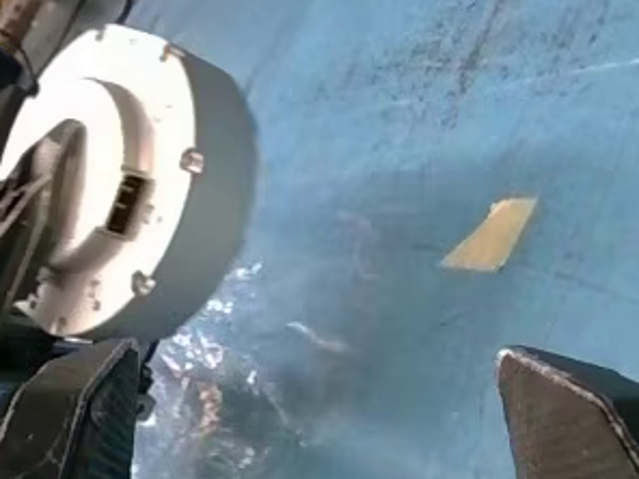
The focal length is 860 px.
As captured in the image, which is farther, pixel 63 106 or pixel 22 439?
pixel 63 106

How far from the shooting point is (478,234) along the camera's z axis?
263 millimetres

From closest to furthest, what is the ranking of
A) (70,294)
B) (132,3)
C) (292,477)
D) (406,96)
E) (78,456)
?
(78,456) < (70,294) < (292,477) < (406,96) < (132,3)

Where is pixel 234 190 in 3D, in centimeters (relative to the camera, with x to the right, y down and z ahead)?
(-2.2, -1.2, 21.6)

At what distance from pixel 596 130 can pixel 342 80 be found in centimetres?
15.7

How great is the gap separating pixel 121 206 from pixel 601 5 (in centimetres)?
16.4

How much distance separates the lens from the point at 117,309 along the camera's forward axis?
21.3 centimetres

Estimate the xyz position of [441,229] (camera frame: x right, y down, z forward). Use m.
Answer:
(0.038, -0.003, 0.278)

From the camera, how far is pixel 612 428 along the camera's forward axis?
7.9 cm

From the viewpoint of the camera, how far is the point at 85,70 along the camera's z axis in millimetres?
240

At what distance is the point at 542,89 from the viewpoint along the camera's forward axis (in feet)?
0.911

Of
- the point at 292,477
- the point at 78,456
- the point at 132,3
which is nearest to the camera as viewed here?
the point at 78,456

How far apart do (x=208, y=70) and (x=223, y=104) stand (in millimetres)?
10

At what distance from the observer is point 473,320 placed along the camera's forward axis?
0.246 m

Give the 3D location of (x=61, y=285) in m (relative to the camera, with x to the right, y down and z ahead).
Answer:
(-0.072, 0.013, 0.231)

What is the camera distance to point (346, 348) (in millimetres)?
283

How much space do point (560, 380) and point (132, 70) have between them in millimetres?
164

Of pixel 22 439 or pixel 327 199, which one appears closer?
pixel 22 439

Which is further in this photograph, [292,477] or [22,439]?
[292,477]

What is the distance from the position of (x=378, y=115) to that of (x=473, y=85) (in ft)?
0.157

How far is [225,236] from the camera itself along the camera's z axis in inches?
8.59

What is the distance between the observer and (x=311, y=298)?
0.314 metres

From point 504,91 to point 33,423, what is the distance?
0.798 feet
